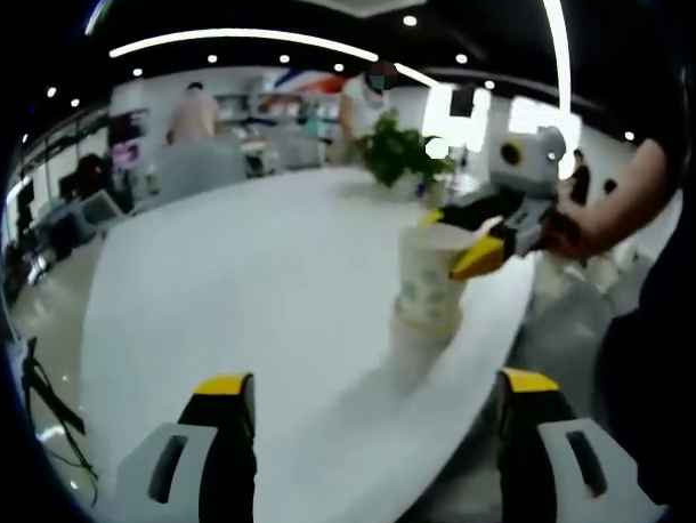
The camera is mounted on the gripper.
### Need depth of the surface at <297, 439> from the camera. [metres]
0.20

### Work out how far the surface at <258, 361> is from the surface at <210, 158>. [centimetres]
104

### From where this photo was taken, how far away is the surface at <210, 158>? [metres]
0.94

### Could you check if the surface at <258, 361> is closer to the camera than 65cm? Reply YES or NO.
YES.

